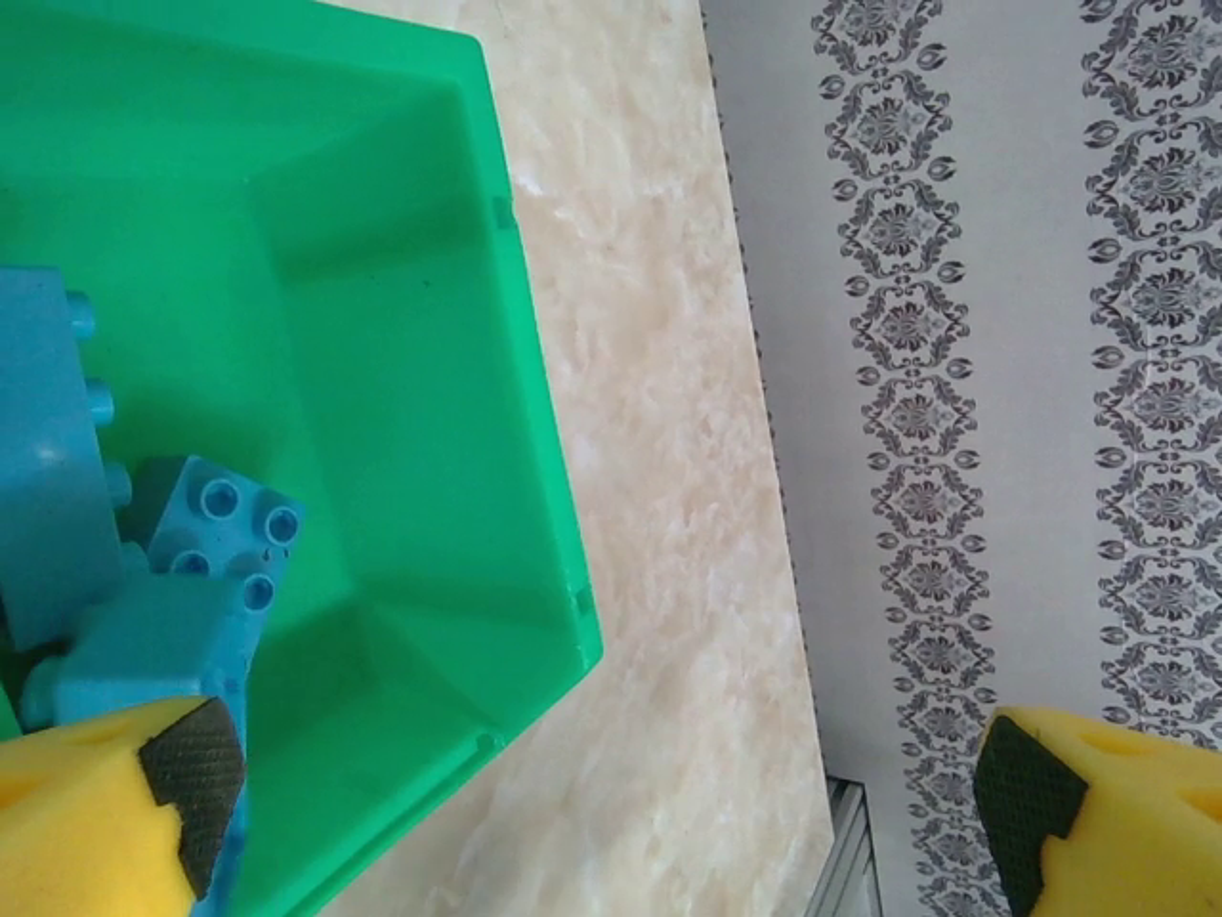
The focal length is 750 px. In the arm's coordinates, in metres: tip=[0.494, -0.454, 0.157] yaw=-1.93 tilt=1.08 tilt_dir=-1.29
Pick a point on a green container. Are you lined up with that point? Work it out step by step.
Green container: at (382, 287)
Going straight down, the gripper lands at: (246, 672)
Gap right in the picture ≈ 0.033 m
Gap up in the picture ≈ 0.083 m
Picture right, in the arm's axes = (cos(yaw), sin(yaw)) = (cos(-1.93), sin(-1.93)) = (-0.352, -0.936)
Picture up, in the arm's axes = (-sin(yaw), cos(yaw)) = (0.936, -0.352)
Move = gap right * picture right + gap up * picture up = 0.033 * (-0.352, -0.936) + 0.083 * (0.936, -0.352) = (0.066, -0.060) m
New position = tip + move = (0.494, -0.454) + (0.066, -0.060) = (0.560, -0.514) m
Distance to move = sqrt(0.066^2 + (-0.060)^2) = 0.089 m
Lined up (within 0.02 m)? 0.089 >= 0.02, so no
